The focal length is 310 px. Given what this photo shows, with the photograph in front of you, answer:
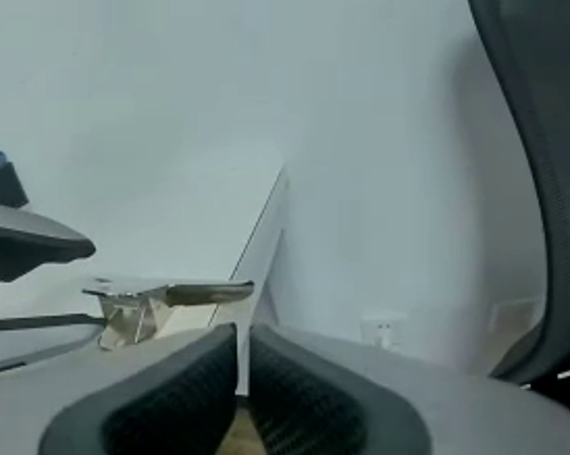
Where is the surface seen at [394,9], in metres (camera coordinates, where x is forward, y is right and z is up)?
(0.363, 0.161, 0.291)

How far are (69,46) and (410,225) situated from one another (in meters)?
0.71

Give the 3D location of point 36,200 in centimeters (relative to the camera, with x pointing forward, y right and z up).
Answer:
(68.1, -65.4, 4.9)

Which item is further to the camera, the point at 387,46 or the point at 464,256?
the point at 464,256

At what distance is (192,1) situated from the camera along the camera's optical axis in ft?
1.27

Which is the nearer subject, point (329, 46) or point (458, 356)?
point (329, 46)

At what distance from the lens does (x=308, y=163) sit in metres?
0.51

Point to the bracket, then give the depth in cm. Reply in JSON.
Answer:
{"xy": [163, 296], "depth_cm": 24.6}

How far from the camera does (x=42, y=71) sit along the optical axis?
1.589 feet

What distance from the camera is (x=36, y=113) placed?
54.0cm

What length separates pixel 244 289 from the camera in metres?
0.28

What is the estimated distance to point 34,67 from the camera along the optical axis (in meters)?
0.48

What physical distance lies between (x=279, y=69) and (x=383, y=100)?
0.532ft

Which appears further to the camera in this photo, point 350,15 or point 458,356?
point 458,356

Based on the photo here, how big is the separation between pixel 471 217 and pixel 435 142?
0.15 metres

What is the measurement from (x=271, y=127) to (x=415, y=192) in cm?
25.6

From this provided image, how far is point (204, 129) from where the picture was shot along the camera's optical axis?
50.0 cm

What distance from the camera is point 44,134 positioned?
0.56 metres
